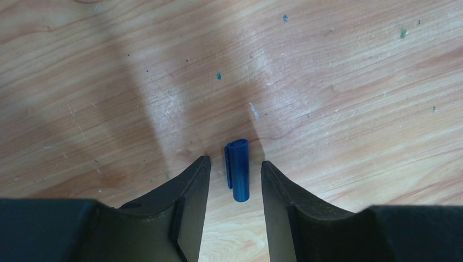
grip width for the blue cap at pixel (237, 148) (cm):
1.4
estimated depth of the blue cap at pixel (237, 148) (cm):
13.8
